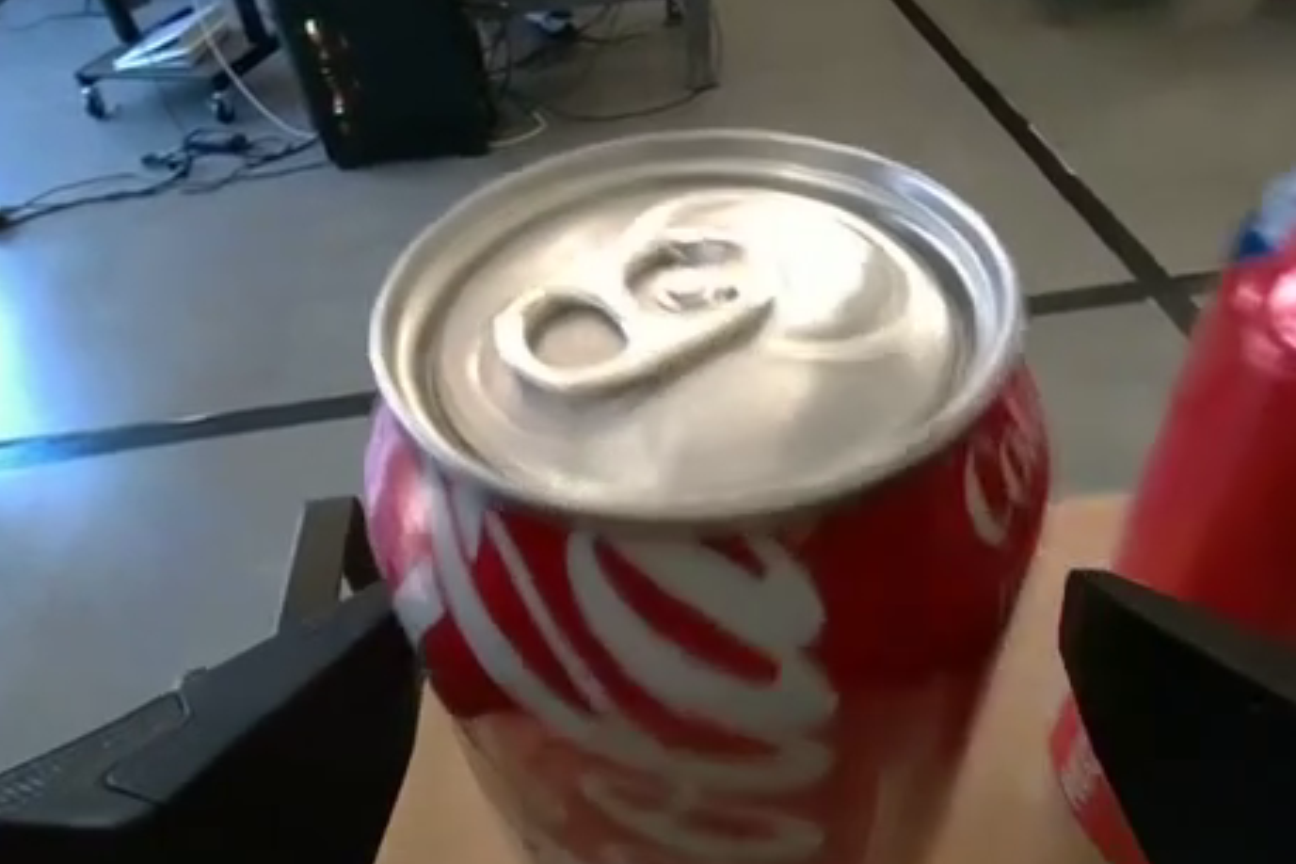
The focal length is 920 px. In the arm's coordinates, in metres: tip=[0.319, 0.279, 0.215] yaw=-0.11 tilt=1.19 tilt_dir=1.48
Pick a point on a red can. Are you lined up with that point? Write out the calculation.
Red can: pixel (701, 512)
Spot straight below the gripper: (749, 621)
Gap right in the picture ≈ -0.005 m
Gap up in the picture ≈ -0.019 m (measured parallel to the ground, though from here the point appears above the landing spot)
Picture right, in the arm's axes = (cos(yaw), sin(yaw)) = (cos(-0.11), sin(-0.11)) = (0.994, -0.110)
Picture up, in the arm's axes = (-sin(yaw), cos(yaw)) = (0.110, 0.994)
Move = gap right × picture right + gap up × picture up = -0.005 × (0.994, -0.110) + (-0.019) × (0.110, 0.994) = (-0.007, -0.018) m
Target = tip + move = (0.319, 0.279) + (-0.007, -0.018) = (0.312, 0.261) m
Distance to move = √((-0.007)² + (-0.018)²) = 0.019 m
Lined up (within 0.02 m)? 0.019 < 0.02, so yes
